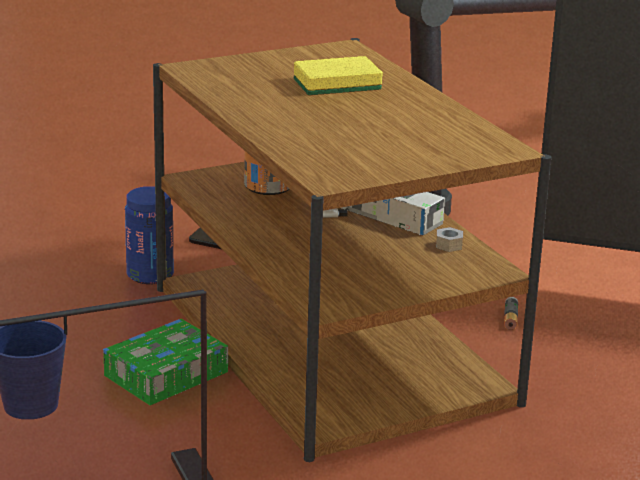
Okay, the cup @ (31, 375) versus the surface at (560, 237): which one's closer to the camera?
[1] the cup @ (31, 375)
[2] the surface at (560, 237)
[1]
Estimate how far from the lens the surface at (212, 79) is.
[1] 4.69 m
[2] 7.26 m
[3] 1.96 m
[4] 3.03 m
[3]
Based on this photo, what's the distance between the sponge @ (337, 75) and the jar @ (146, 235)?
[1] 0.63 m
[2] 0.39 m
[2]
What is the direct line distance between the surface at (441, 321) and the cup @ (31, 375)?
[1] 2.30 m
[2] 1.30 m
[3] 0.73 m
[3]
What's the distance from my viewpoint to the nut @ (449, 239)?
[1] 0.93 m
[2] 3.76 m
[3] 1.88 m
[3]
If I'm looking through this camera, how far away is the jar @ (146, 235)?
[1] 11.28 m
[2] 3.71 m
[3] 6.47 m
[4] 2.12 m
[4]
What's the camera depth reading for the sponge @ (337, 75)?
[1] 0.97 m
[2] 1.92 m
[2]
Work out whether the surface at (132, 39) or the surface at (150, 348) is the more distant one.
[1] the surface at (150, 348)
[2] the surface at (132, 39)
[2]
